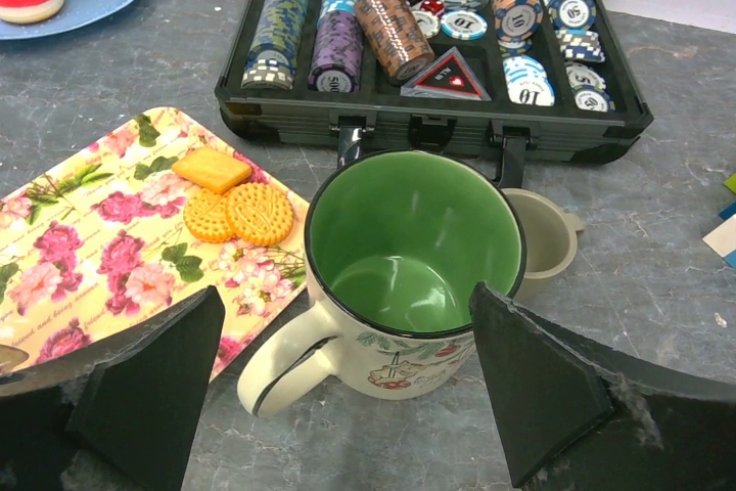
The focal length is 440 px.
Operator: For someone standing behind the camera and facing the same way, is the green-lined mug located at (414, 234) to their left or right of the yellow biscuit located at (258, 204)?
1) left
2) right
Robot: 2
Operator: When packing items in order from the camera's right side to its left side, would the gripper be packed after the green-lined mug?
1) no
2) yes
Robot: 2
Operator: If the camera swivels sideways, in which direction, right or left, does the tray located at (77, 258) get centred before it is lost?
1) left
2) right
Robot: 1
